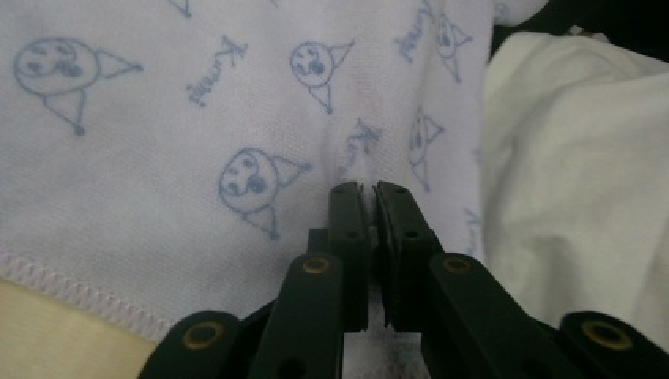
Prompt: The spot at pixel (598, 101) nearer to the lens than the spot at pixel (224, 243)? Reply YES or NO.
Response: NO

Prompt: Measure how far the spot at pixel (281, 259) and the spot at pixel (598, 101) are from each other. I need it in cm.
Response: 21.3 cm

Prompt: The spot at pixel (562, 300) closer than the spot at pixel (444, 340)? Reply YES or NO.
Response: NO

